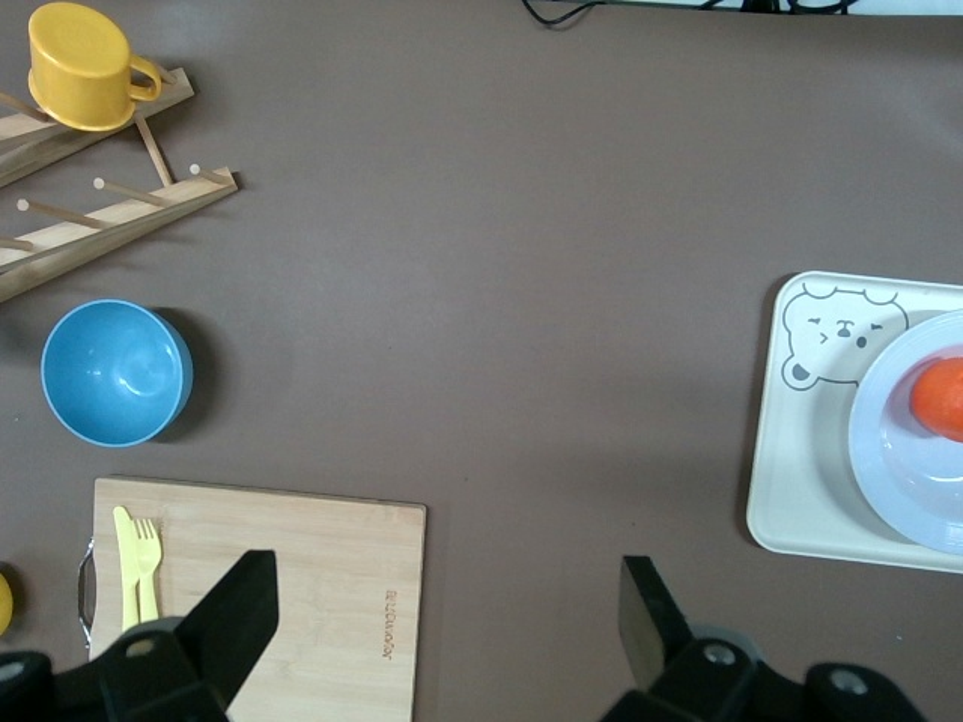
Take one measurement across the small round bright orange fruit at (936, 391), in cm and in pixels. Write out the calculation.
Actual size ~ 6.3 cm
Edge pixels: (936, 361), (936, 432)
Size in the image = 432 - 361 = 71 px
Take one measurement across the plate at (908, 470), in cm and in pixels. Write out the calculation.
Actual size ~ 19.4 cm
Edge pixels: (905, 331), (905, 536)
Size in the image = 536 - 331 = 205 px
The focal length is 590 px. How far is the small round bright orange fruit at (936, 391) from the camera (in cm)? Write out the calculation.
Depth = focal length * actual size / size in the image = 590 * 6.3 / 71 = 52.4 cm
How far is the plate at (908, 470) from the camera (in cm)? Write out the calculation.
Depth = focal length * actual size / size in the image = 590 * 19.4 / 205 = 55.8 cm
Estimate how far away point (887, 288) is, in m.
0.54
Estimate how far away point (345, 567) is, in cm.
56.7
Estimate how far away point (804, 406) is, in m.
0.55
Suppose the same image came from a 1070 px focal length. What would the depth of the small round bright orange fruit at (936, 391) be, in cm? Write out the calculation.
Depth = focal length * actual size / size in the image = 1070 * 6.3 / 71 = 94.9 cm
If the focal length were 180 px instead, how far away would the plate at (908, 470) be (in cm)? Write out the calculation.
Depth = focal length * actual size / size in the image = 180 * 19.4 / 205 = 17.0 cm
